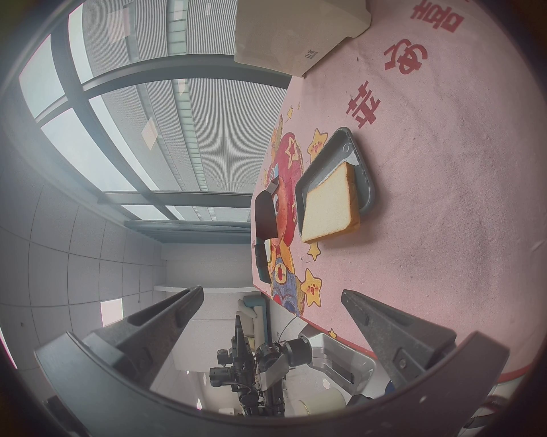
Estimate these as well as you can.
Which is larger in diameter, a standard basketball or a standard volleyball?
A standard basketball is larger in diameter than a standard volleyball.
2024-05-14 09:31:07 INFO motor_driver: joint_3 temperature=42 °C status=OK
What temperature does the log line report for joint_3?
The log reports 42 °C for joint_3.
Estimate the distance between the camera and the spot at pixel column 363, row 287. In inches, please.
5.0 in
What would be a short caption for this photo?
Robot gripper near sliced bread
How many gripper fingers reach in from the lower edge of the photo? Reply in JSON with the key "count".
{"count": 2}
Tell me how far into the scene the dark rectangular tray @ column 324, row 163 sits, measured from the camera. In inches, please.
7.7 in
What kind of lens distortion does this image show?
Strong fisheye distortion
